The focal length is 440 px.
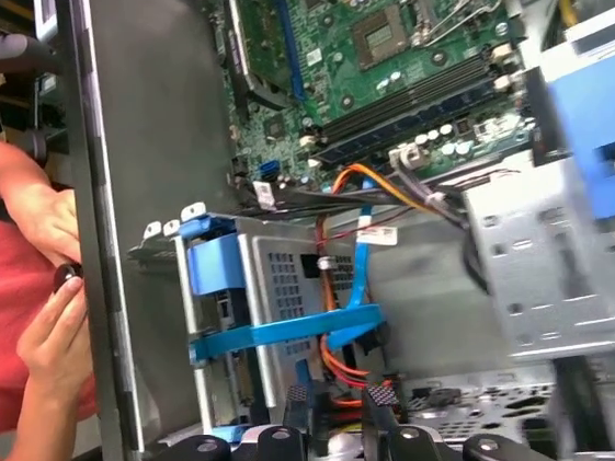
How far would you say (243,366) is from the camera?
21.9cm

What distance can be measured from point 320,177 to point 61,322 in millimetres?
339

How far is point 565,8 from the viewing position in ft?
0.824

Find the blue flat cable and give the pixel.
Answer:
[361,261]

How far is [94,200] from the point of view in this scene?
0.260m

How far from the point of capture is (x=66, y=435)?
564mm

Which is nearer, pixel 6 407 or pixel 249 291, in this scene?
pixel 249 291

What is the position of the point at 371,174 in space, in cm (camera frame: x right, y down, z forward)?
(4.1, -3.6, 28.2)

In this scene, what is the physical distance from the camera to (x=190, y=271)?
23.8 cm

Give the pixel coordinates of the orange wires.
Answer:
(383, 182)

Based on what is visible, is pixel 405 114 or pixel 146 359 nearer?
pixel 146 359

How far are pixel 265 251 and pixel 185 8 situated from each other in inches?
11.71

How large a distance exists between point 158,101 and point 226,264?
0.180m

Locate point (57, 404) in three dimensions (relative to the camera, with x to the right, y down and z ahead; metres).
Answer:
(-0.309, 0.216, 0.529)

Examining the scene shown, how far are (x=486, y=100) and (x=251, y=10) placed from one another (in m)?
0.192

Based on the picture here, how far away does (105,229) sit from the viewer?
258 mm

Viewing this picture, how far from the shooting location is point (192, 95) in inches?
15.06

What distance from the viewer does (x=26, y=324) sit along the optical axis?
0.677 metres

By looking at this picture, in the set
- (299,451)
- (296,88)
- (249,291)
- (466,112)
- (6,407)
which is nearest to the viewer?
(299,451)
